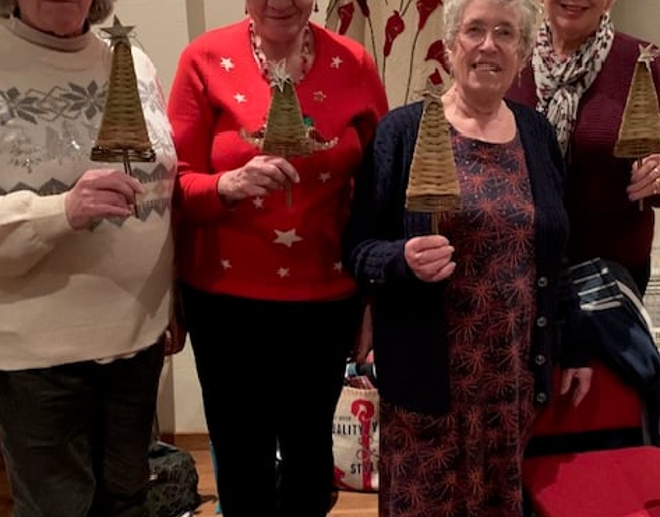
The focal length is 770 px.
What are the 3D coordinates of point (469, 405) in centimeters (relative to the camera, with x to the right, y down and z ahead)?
(27, 29, 149)

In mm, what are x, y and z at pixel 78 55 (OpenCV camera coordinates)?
(-439, -355, 1331)

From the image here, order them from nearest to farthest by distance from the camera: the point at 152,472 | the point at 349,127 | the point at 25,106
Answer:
the point at 25,106
the point at 349,127
the point at 152,472

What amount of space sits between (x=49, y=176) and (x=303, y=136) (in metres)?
0.44

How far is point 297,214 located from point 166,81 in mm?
1159

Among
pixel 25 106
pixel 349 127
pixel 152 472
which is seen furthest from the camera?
pixel 152 472

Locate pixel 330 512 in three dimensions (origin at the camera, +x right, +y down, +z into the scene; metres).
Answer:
(0.00, 0.78, 2.34)

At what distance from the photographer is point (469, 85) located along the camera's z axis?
4.66 feet

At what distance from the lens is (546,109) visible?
1.65m

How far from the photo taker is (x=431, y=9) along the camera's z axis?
228cm

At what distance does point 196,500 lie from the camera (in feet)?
7.72

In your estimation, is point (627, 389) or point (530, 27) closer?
point (530, 27)

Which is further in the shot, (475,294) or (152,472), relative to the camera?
(152,472)

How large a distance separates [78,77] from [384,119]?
561 mm

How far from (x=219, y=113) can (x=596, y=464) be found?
1.07 meters

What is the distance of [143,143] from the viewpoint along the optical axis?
1.23 meters

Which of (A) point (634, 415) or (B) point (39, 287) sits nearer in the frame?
(B) point (39, 287)

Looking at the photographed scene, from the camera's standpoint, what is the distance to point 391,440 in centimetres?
154

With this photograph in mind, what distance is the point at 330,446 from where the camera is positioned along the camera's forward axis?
1739 millimetres

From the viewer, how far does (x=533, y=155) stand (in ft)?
4.83

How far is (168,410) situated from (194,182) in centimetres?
146

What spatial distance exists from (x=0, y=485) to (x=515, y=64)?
7.04ft

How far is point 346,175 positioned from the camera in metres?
1.51
